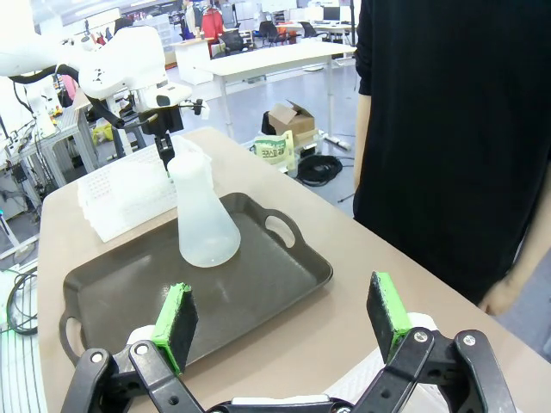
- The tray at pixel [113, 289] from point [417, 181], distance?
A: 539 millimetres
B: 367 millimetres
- A
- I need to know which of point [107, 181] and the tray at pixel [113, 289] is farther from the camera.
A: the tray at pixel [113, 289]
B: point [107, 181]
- B
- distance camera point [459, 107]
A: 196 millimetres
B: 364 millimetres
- B
